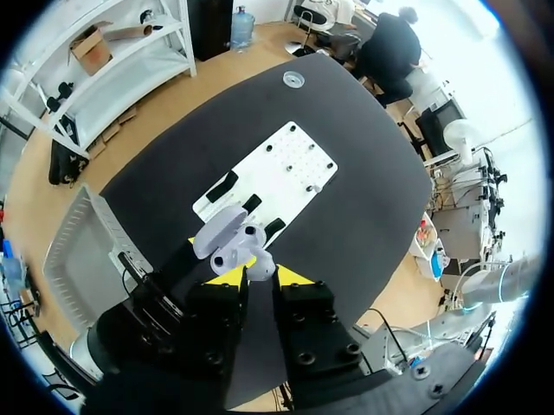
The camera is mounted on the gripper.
[request] quick q: the small pale earbud at (260, 271) farther from cam than the point at (151, 111)? (Y/N)
[reply] N
[request] camera to the point at (301, 328) distance pls
Use cm. Tell me briefly.
[reply] Depth: 6.1 cm.
[request] Depth of the point at (396, 76) from the viewer, in cm? Tell me briefly.
[reply] The depth is 98.0 cm.
[request] whats closer to the camera the point at (303, 97) or the point at (147, 295)
Tell me briefly.
[reply] Pretty sure it's the point at (147, 295).
[request] Give me the range from the camera to the point at (299, 106). Use cm. Tell me briefly.
[reply] It's about 42.4 cm away.
